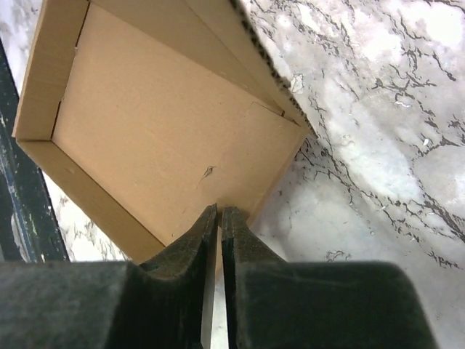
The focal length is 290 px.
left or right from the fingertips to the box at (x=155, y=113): Left
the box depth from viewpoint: 20.8 cm
